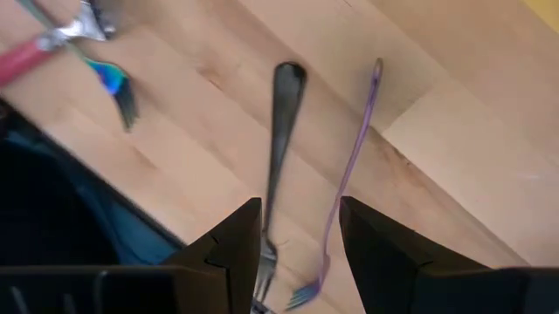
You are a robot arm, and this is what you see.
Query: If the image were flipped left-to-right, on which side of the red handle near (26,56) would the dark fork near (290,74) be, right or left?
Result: left
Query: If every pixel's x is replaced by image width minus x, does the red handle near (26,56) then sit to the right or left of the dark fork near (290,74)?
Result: right
